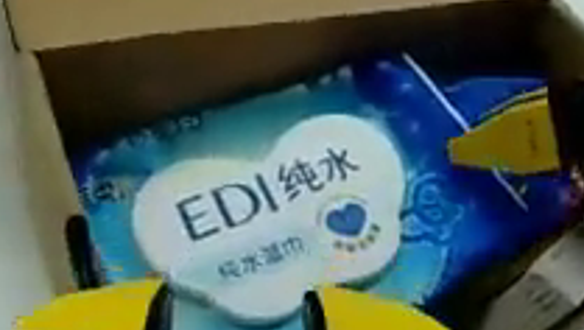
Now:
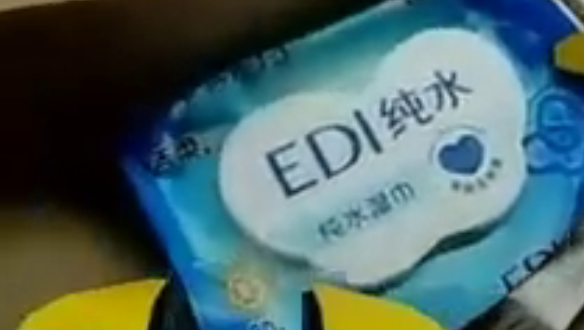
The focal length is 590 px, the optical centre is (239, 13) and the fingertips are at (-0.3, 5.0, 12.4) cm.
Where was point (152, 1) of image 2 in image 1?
[253, 35]
